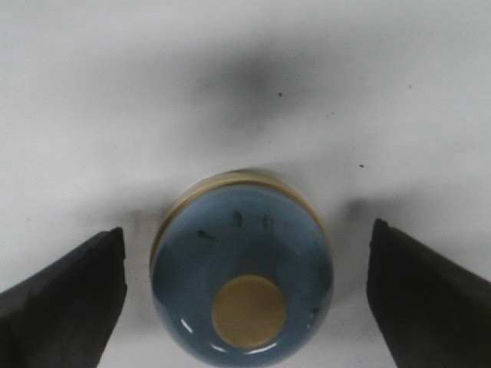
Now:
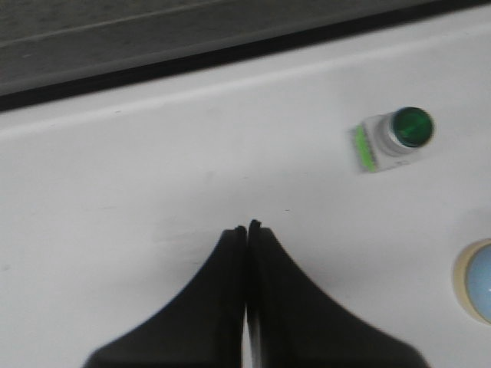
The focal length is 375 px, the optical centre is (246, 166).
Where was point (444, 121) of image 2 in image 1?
out of view
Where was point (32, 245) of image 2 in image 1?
out of view
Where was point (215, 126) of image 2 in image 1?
out of view
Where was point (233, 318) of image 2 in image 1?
on the gripper
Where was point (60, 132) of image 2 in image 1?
out of view
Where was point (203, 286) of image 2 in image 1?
on the gripper
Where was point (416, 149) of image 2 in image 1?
out of view
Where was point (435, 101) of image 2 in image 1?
out of view
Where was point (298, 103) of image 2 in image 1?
out of view
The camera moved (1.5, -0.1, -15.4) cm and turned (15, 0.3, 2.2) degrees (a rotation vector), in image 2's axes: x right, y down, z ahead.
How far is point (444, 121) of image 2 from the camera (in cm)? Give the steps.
In image 1: out of view, so can't triangulate
Depth by eye ≈ 31.3 cm
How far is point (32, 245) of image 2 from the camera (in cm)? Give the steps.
In image 1: out of view, so can't triangulate
Depth by eye ≈ 27.7 cm
